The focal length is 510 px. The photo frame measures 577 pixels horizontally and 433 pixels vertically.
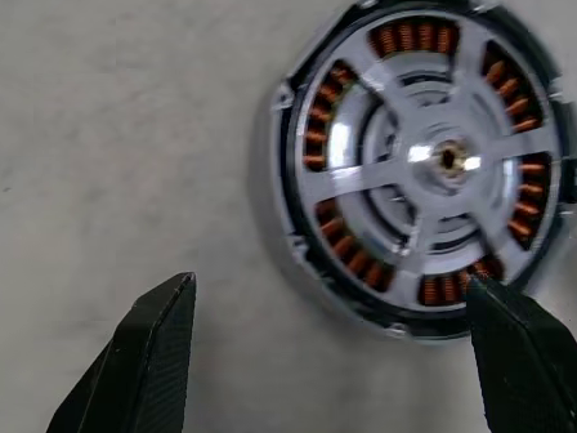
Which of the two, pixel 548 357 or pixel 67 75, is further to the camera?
pixel 67 75

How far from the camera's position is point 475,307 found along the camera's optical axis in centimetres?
10.0

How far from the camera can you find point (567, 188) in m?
0.150

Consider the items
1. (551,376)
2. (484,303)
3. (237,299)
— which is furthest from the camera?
(237,299)

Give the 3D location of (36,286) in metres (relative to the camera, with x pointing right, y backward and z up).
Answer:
(-0.057, -0.113, -0.016)

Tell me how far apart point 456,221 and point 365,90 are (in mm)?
43

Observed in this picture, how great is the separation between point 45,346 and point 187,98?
6.7cm

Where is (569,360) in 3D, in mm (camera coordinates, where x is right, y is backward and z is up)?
(41, -75, -21)

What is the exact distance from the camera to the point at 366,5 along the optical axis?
133 mm

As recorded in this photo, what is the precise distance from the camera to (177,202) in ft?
0.407

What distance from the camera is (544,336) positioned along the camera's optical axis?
79 mm

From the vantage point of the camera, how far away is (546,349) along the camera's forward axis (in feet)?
0.250

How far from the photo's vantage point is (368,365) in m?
0.137

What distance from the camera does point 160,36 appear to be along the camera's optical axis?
0.127 meters

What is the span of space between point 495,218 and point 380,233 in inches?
1.36

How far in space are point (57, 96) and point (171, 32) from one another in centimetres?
3.2

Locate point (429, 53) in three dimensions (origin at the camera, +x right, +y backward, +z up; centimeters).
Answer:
(3.8, -13.9, 4.4)

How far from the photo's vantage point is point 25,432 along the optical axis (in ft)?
0.357

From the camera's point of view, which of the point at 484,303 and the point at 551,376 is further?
the point at 484,303

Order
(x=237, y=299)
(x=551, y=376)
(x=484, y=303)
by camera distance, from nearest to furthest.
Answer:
(x=551, y=376)
(x=484, y=303)
(x=237, y=299)

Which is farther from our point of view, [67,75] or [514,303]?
[67,75]

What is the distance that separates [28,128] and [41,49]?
1.9cm

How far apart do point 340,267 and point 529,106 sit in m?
0.074
